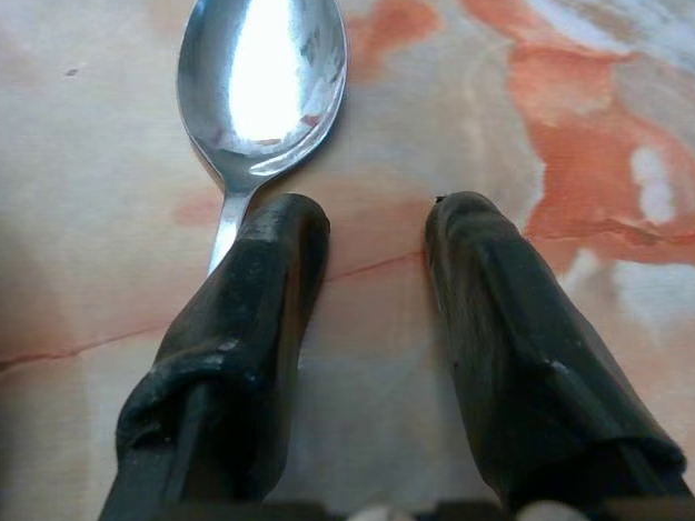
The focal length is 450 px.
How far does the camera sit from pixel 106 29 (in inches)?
4.81

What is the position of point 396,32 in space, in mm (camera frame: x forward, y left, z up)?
(135, -15, 70)

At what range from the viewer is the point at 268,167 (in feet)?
0.38

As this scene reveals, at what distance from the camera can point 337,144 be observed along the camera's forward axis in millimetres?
115

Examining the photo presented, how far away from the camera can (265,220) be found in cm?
9.1

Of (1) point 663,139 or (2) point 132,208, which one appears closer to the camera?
(2) point 132,208

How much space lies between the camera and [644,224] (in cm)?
12.1

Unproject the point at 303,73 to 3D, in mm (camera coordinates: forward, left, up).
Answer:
(121, 12, 51)

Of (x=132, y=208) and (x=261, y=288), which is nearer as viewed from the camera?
(x=261, y=288)

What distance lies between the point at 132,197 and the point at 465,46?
10.7 cm

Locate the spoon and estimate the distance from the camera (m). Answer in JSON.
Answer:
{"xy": [261, 87], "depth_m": 0.119}

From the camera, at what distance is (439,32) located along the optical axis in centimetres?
13.8

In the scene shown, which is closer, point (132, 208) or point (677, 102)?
point (132, 208)

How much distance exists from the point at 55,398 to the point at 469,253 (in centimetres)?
8.1

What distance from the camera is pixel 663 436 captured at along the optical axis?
0.190 ft

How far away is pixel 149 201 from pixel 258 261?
4.4 centimetres

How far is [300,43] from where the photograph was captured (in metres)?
0.12

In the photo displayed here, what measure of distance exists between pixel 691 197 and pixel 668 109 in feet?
0.10
